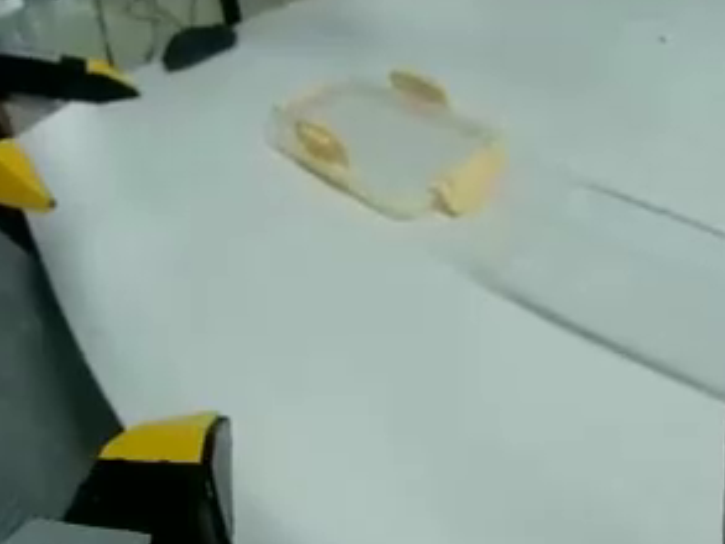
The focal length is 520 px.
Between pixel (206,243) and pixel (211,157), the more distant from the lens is pixel (211,157).
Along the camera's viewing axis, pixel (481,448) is 208 mm out.
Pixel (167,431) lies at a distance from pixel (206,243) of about 240 mm.
